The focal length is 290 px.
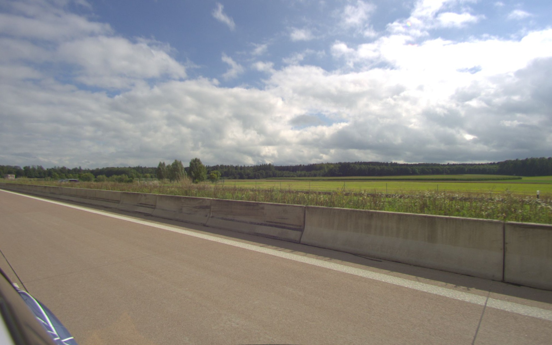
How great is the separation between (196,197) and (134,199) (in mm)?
4363

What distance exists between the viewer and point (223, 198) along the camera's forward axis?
28.4ft

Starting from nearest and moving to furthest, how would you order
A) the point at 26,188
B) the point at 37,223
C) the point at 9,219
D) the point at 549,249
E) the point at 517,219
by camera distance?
the point at 549,249, the point at 517,219, the point at 37,223, the point at 9,219, the point at 26,188

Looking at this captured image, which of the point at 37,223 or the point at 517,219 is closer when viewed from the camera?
the point at 517,219

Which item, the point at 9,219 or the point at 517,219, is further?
the point at 9,219

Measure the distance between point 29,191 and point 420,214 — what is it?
117 feet

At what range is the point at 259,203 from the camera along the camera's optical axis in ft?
24.1

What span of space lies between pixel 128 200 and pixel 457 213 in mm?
12514

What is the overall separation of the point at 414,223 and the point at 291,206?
105 inches

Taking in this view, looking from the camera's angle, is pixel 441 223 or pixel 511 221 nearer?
pixel 511 221

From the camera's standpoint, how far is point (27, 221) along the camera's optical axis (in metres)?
10.1

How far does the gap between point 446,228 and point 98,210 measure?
1414 centimetres

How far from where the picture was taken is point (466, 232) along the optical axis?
4.41 m

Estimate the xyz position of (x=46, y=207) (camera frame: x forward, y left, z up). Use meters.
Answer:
(15.12, 11.89, -1.84)

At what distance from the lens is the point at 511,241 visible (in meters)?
4.04

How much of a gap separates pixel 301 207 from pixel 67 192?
1949 cm

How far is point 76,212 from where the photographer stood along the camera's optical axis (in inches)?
497

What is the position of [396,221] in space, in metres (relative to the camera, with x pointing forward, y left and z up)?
(5.10, -2.21, -0.87)

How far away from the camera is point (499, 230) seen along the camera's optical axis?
415cm

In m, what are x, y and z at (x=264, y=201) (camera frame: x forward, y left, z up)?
(7.65, 0.18, -0.79)

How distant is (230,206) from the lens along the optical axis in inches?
316

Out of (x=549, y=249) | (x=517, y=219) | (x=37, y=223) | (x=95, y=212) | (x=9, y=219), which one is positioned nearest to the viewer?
(x=549, y=249)

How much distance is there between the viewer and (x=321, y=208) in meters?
6.16
